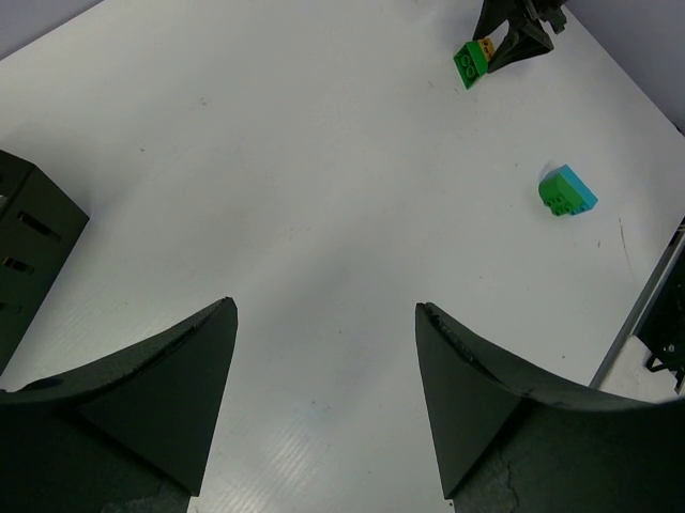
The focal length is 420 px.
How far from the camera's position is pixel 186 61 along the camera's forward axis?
0.443m

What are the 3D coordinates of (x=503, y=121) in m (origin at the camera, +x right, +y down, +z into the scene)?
(0.214, -0.182, 0.550)

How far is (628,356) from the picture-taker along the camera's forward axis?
531 millimetres

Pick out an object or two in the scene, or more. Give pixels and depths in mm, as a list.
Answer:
- green-and-teal lego (565, 192): 517 mm
- black container (27, 246): 301 mm

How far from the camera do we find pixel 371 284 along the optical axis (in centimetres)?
45.5

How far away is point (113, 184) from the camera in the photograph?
1.312 feet

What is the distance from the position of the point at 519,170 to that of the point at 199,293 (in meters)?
0.421

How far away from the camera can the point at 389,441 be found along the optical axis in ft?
1.405

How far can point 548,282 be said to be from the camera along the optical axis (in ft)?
1.712

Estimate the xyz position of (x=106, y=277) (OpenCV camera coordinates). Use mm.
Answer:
(-216, 17, 383)

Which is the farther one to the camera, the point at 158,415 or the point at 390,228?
the point at 390,228

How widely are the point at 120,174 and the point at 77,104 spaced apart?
82mm

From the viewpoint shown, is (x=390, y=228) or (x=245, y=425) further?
(x=390, y=228)

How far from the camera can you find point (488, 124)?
0.542m

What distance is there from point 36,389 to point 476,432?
0.271 feet

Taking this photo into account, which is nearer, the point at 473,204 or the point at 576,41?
the point at 473,204

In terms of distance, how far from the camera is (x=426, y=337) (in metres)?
0.135

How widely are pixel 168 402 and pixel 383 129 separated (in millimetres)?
451
